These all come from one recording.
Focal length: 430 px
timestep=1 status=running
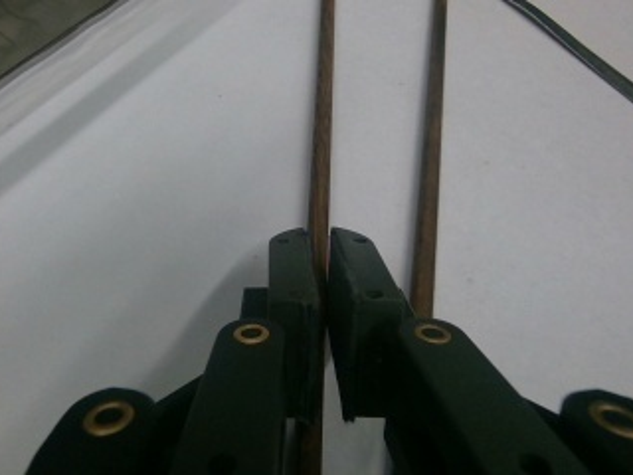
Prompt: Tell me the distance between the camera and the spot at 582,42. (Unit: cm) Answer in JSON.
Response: {"answer_cm": 17.4}

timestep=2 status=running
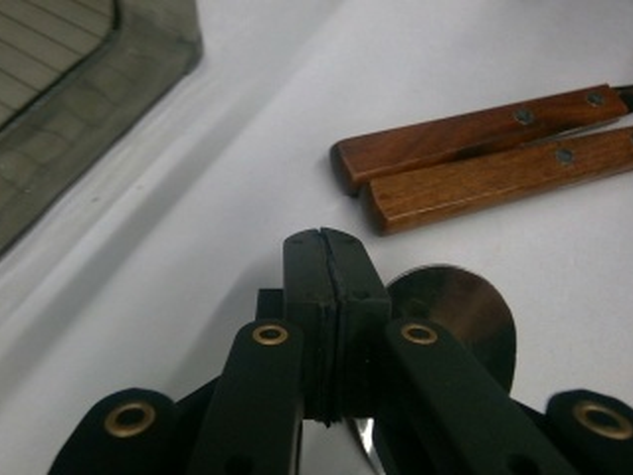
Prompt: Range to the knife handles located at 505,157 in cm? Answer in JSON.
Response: {"answer_cm": 13.0}

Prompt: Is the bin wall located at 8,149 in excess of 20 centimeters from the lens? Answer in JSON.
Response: {"answer": false}

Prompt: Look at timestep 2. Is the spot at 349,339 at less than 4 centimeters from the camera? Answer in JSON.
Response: {"answer": false}

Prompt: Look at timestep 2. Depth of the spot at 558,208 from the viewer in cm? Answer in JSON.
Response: {"answer_cm": 13.8}

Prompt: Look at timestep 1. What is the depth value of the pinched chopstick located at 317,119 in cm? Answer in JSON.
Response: {"answer_cm": 13.9}

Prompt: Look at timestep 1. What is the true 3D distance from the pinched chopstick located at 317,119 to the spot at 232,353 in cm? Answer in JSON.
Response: {"answer_cm": 9.4}

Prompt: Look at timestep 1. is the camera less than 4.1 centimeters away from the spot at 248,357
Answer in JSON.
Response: {"answer": false}

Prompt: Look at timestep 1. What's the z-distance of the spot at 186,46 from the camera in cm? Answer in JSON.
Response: {"answer_cm": 14.5}

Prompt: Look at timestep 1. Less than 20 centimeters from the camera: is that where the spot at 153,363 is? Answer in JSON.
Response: {"answer": true}

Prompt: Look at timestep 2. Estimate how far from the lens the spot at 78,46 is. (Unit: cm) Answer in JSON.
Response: {"answer_cm": 14.6}

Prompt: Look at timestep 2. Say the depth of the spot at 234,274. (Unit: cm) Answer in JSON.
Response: {"answer_cm": 11.8}

